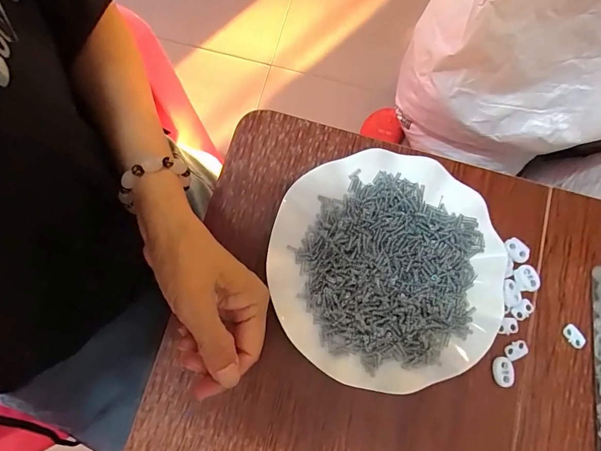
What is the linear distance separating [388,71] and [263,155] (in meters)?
0.675

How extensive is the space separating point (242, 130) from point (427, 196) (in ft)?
0.565

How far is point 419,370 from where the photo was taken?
288 millimetres

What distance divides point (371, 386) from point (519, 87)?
1.804 ft

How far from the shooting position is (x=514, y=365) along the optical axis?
0.309 metres

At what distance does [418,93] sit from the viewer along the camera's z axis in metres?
0.674

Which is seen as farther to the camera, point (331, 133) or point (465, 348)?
point (331, 133)

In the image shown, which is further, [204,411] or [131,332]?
[131,332]

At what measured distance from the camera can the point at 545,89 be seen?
0.597 m

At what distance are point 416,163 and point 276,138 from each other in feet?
0.414

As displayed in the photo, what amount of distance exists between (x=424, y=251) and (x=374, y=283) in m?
0.049

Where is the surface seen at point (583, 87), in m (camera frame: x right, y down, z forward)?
(0.430, -0.210, 0.581)

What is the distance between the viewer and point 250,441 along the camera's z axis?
0.972ft

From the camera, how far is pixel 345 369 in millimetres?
286

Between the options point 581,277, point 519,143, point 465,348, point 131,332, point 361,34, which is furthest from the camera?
point 361,34

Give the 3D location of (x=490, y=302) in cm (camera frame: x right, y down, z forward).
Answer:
(15.0, 6.1, 30.2)

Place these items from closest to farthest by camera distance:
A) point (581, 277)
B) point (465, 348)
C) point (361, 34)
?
point (465, 348), point (581, 277), point (361, 34)

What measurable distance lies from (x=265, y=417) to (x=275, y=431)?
13 mm

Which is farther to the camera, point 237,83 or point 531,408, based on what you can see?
point 237,83

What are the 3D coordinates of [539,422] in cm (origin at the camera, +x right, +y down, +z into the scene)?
(19.2, 15.8, 30.7)

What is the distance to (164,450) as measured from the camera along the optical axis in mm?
292

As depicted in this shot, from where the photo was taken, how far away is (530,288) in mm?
322

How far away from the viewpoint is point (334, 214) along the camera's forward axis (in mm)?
319
